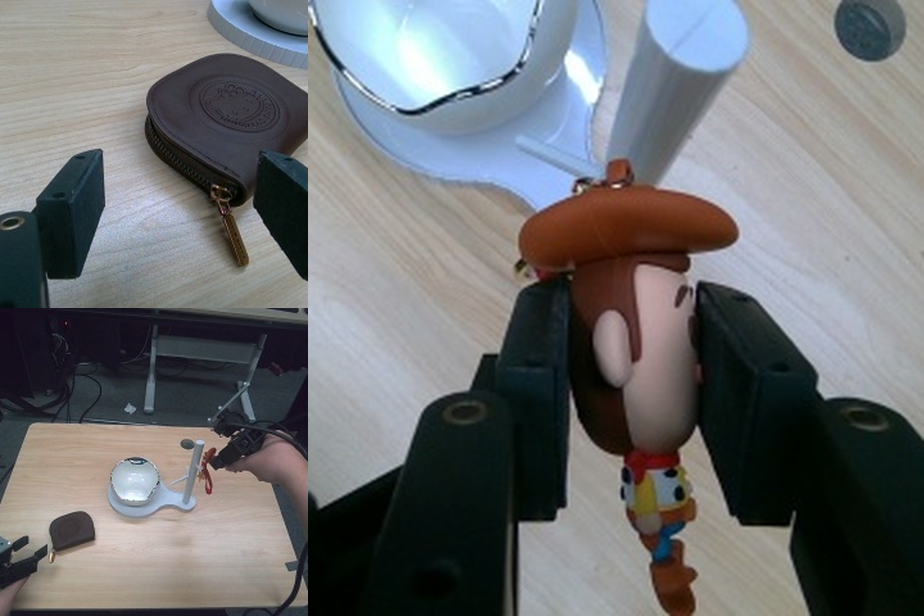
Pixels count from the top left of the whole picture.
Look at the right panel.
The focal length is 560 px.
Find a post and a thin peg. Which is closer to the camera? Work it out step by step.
Post: pixel (673, 83), depth ≈ 10.6 cm
Thin peg: pixel (558, 157), depth ≈ 22.9 cm
Compare the depths: 10.6 < 22.9
Closer to the camera: post
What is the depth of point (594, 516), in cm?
35.0
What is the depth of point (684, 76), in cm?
10.2
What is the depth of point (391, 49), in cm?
32.6
